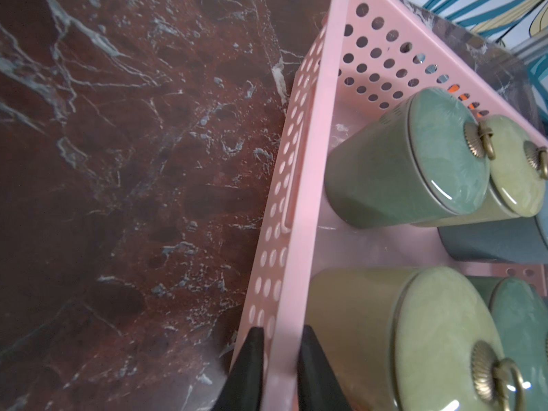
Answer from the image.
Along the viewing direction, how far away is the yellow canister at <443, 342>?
0.096 meters
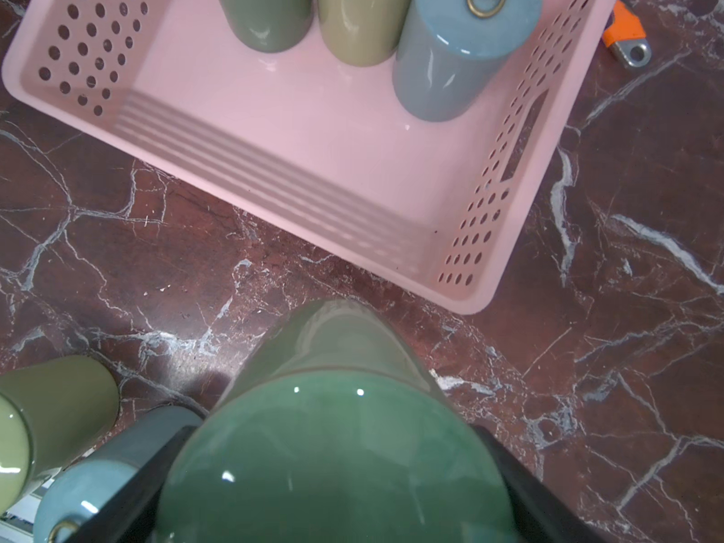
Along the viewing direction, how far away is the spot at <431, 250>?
0.281 meters
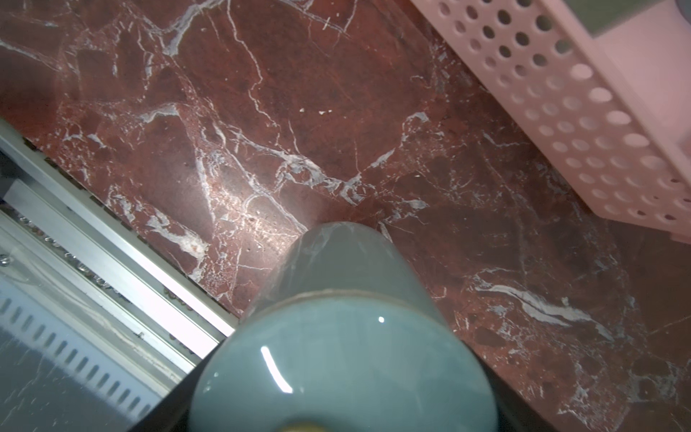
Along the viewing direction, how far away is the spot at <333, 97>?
0.188 meters
